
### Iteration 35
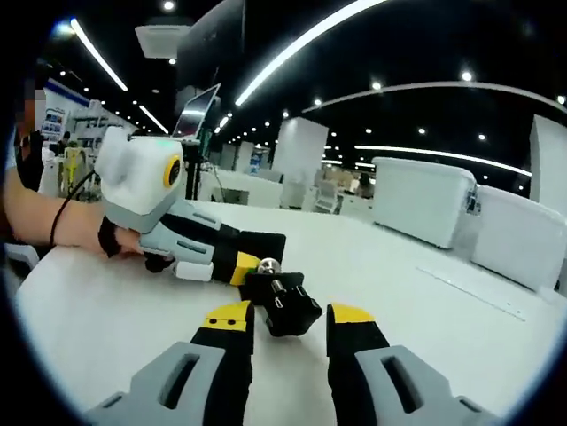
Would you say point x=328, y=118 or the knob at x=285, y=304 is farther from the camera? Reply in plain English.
Of point x=328, y=118 and the knob at x=285, y=304, the more distant from the viewpoint is point x=328, y=118.
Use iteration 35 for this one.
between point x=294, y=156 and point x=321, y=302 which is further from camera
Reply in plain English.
For point x=294, y=156 versus point x=321, y=302, the deeper object is point x=294, y=156.

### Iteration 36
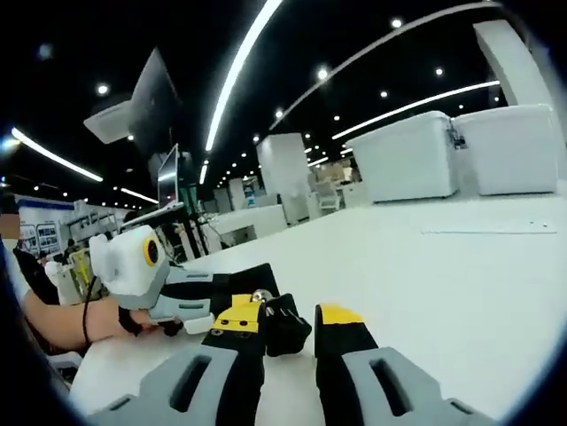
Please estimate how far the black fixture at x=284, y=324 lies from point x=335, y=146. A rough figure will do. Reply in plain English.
The real-world distance between the black fixture at x=284, y=324 and point x=335, y=146 is approximately 537 cm.
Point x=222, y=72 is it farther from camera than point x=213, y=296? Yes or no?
yes
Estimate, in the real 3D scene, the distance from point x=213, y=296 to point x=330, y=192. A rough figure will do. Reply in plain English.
The real-world distance between point x=213, y=296 and point x=330, y=192 is approximately 311 cm.

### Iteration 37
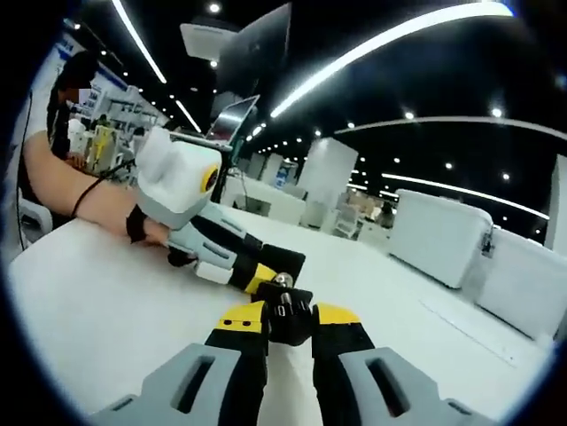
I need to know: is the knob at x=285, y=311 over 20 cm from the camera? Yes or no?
no
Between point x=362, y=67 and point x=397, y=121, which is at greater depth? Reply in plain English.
Of point x=362, y=67 and point x=397, y=121, the one farther from the camera is point x=397, y=121.
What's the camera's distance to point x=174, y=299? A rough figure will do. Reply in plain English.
The range from the camera to point x=174, y=299 is 13 cm.

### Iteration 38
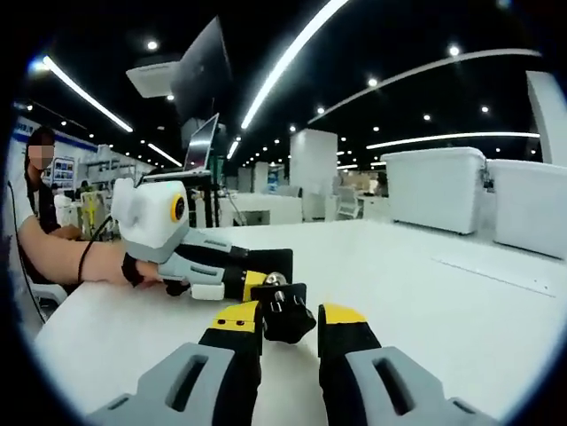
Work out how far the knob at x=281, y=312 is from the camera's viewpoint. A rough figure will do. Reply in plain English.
The depth of the knob at x=281, y=312 is 11 cm.

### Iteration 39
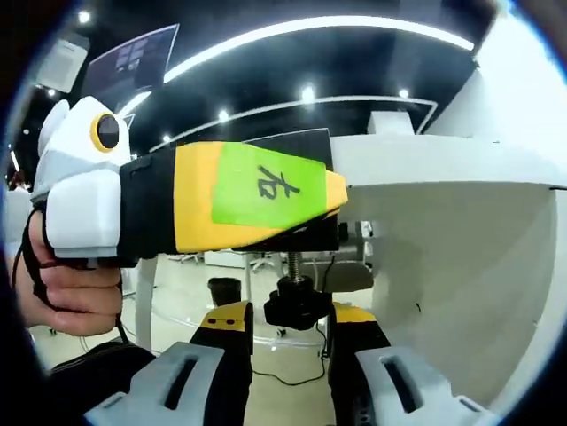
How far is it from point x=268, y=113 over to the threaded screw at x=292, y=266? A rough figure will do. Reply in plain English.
The threaded screw at x=292, y=266 lies at a distance from point x=268, y=113 of about 363 cm.
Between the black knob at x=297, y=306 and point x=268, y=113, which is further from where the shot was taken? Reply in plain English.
Looking at point x=268, y=113 and the black knob at x=297, y=306, the one further back is point x=268, y=113.
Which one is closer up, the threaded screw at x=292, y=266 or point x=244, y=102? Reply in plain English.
Of the threaded screw at x=292, y=266 and point x=244, y=102, the camera is closer to the threaded screw at x=292, y=266.
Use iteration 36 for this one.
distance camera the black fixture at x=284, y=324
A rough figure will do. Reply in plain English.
Measured from the camera, the black fixture at x=284, y=324 is 10 cm away.
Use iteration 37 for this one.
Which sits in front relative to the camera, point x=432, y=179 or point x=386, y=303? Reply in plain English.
Comparing point x=432, y=179 with point x=386, y=303, the nearer to the camera is point x=386, y=303.
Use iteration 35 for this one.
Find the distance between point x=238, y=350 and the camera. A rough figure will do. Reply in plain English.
Measured from the camera, point x=238, y=350 is 6 cm away.
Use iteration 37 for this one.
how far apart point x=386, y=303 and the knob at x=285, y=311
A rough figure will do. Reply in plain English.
Between point x=386, y=303 and the knob at x=285, y=311, the distance is 23 cm.
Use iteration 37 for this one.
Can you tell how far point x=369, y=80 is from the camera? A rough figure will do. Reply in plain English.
The camera sees point x=369, y=80 at a depth of 225 cm.
